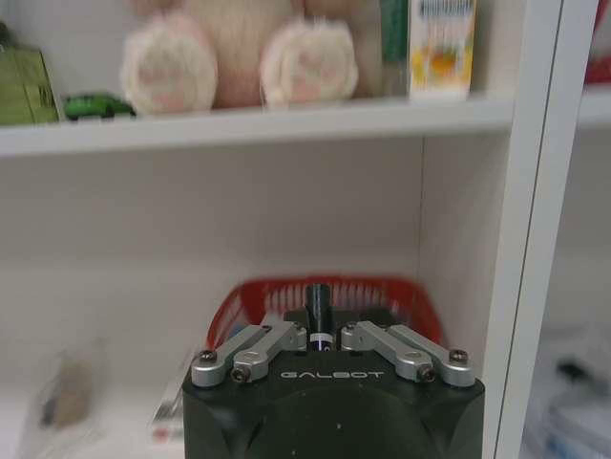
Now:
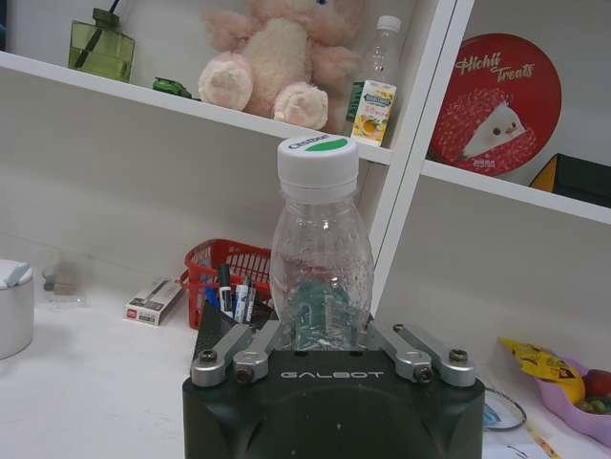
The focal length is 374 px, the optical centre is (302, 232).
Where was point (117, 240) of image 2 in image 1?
[123, 315]
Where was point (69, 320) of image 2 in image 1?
out of view
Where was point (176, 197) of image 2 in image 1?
[173, 243]
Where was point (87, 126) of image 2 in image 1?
[30, 187]
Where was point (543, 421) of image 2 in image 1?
out of view
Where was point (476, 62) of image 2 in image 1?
out of view
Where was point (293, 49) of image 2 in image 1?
out of view
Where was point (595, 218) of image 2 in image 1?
out of view
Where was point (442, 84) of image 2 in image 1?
out of view
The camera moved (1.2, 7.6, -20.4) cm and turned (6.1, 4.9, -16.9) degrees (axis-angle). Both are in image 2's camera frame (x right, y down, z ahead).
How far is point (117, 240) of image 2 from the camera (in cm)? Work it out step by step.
Match in image 1: (123, 315)
Lens distortion: small
Corrected for the turn = (123, 315) rotated by (-6.1, -4.9, 16.9) degrees = (54, 297)
Parallax in x = 54 − 117 = -63 px
Pixels from centre = 54 − 302 = -248 px
Depth = (focal length × move right − pixels from centre × move ahead) / parallax = (374 × 1.2 − (-248) × (-20.4)) / (-63) = (448.8 − 5059.2) / (-63) = -4610.4 / (-63) = 73.2 cm
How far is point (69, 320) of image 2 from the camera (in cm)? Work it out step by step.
Match in image 1: out of view, so can't triangulate
Depth ≈ 52.2 cm
